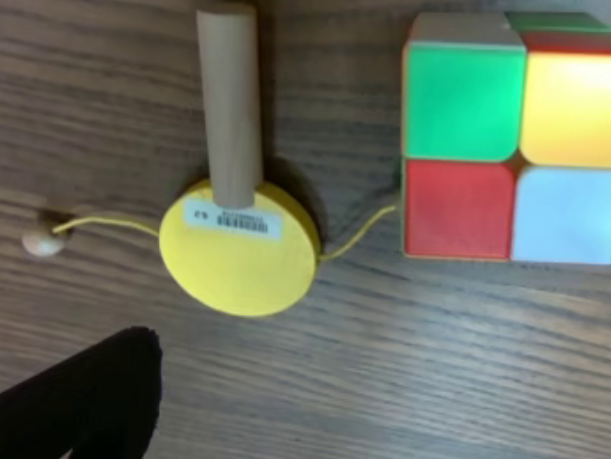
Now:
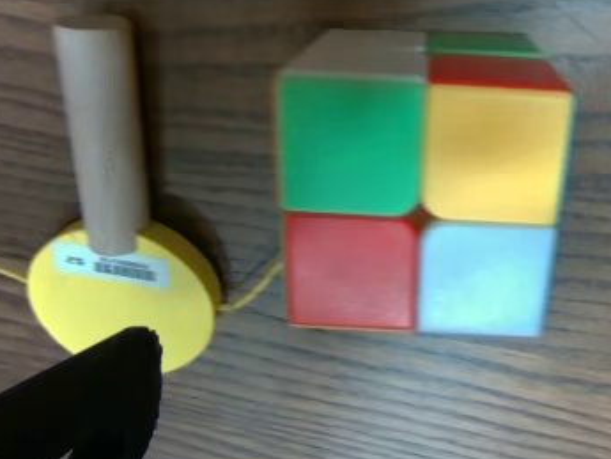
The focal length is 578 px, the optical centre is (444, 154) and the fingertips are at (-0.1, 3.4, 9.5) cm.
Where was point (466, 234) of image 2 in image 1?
[556, 177]
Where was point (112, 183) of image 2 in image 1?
[237, 146]
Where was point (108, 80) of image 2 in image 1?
[239, 58]
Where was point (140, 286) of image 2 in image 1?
[255, 237]
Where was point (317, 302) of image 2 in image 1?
[429, 235]
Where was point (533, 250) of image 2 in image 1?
out of view
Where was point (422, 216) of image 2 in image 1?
[519, 162]
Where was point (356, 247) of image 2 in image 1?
[464, 188]
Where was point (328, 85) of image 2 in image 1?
[445, 54]
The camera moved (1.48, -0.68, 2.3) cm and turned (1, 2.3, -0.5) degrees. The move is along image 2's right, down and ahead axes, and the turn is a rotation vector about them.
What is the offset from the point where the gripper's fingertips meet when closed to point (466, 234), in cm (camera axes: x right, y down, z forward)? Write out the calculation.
In image 1: (556, 177)
Lens distortion: small
Corrected for the turn = (556, 177) rotated by (-1, -2.3, 0.5) degrees = (532, 188)
Parallax in x = 532 - 466 = 66 px
Pixels from centre = 532 - 444 = 88 px
Depth = (focal length * move right - pixels from centre * move ahead) / parallax = (578 * 1.48 - 88 * 2.3) / 66 = (855.44 - 202.4) / 66 = 653.04 / 66 = 9.9 cm
Right of the camera = (x - centre x) * depth / focal length = (466 - 444) * 9.9 / 578 = 0.4 cm
Down from the camera = (y - centre y) * depth / focal length = (234 - 154) * 9.9 / 578 = 1.4 cm
Offset = (right, down, depth) - fingertips = (0.4, 1.4, 9.9) - (-0.1, 3.4, 9.5) = (0.5, -2.0, 0.4) cm
Between the fingers? maybe
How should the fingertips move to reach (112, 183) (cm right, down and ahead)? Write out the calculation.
In image 1: (237, 146)
Lens distortion: small
Corrected for the turn = (237, 146) rotated by (-1, -2.3, 0.5) degrees = (210, 154)
Parallax in x = 210 - 112 = 98 px
Pixels from centre = 210 - 444 = -234 px
Depth = (focal length * move right - pixels from centre * move ahead) / parallax = (578 * 1.48 - (-234) * 2.3) / 98 = (855.44 - (-538.2)) / 98 = 1393.64 / 98 = 14.2 cm
Right of the camera = (x - centre x) * depth / focal length = (112 - 444) * 14.2 / 578 = -8.2 cm
Down from the camera = (y - centre y) * depth / focal length = (183 - 154) * 14.2 / 578 = 0.7 cm
Offset = (right, down, depth) - fingertips = (-8.2, 0.7, 14.2) - (-0.1, 3.4, 9.5) = (-8.1, -2.7, 4.7) cm
Between the fingers? no
